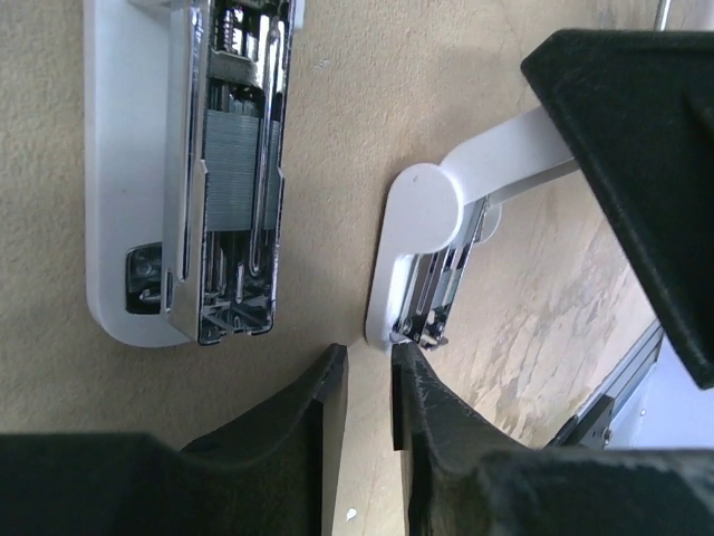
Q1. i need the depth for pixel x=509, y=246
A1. 21.9 cm

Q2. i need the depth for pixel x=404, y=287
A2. 15.3 cm

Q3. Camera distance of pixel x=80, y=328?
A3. 9.8 cm

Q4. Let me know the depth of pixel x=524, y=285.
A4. 24.4 cm

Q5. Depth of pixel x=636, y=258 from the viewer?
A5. 8.8 cm

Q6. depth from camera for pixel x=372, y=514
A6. 19.5 cm

